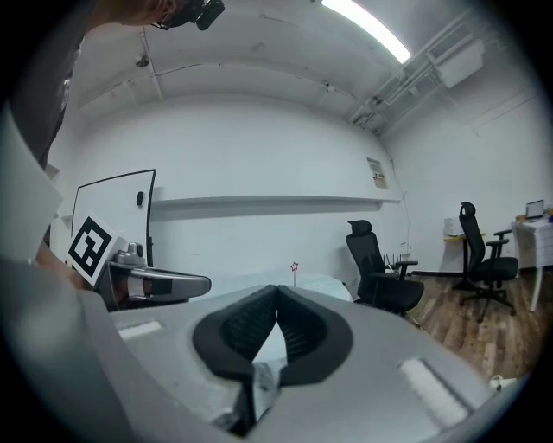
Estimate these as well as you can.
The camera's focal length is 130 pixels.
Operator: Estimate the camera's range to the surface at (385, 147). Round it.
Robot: About 208 cm
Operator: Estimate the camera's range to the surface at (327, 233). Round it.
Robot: About 152 cm
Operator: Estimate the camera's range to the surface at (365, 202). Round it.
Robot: About 182 cm
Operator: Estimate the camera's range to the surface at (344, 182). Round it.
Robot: About 154 cm
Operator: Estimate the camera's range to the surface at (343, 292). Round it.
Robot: About 60 cm
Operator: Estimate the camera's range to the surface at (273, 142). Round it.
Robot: About 135 cm
